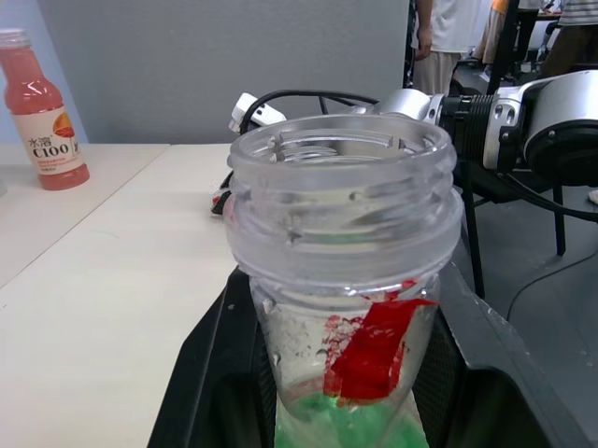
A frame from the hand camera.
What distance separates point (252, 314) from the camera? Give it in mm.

Somewhere near 67 millimeters.

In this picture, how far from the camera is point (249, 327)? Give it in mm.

I'd say 65 millimeters.

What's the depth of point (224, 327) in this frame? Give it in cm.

Its depth is about 6.5 centimeters.

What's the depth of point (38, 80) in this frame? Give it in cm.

About 46.0 centimeters from the camera.

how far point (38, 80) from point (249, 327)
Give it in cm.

My estimate is 54.4 centimeters.

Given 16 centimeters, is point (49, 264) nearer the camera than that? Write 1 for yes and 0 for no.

0

